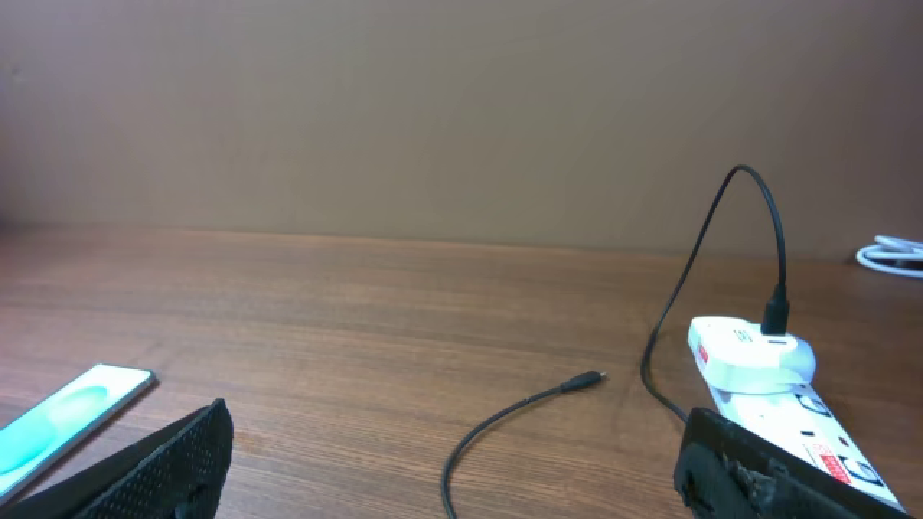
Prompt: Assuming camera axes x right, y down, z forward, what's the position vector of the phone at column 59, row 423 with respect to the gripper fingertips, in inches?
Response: (-12.0, 3.6, 10.2)

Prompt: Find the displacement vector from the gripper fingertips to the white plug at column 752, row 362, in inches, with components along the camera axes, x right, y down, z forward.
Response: (7.8, 1.4, 8.5)

